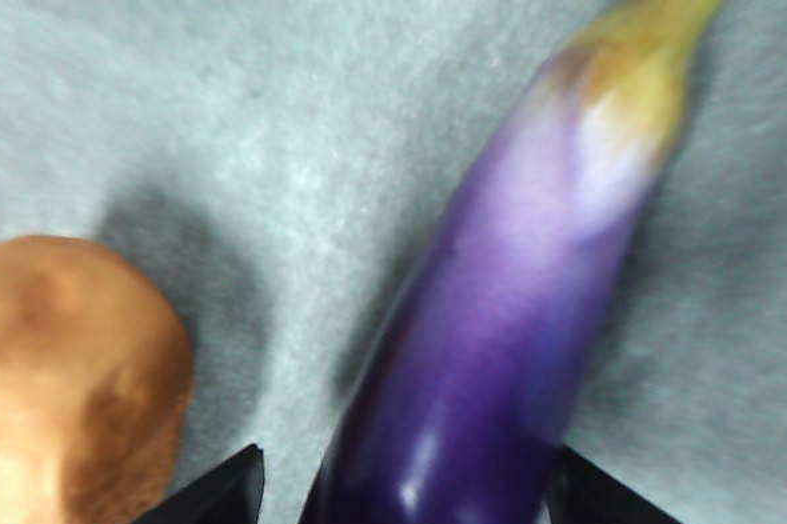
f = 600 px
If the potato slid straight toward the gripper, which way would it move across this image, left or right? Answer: right
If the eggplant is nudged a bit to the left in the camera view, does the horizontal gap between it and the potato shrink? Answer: yes
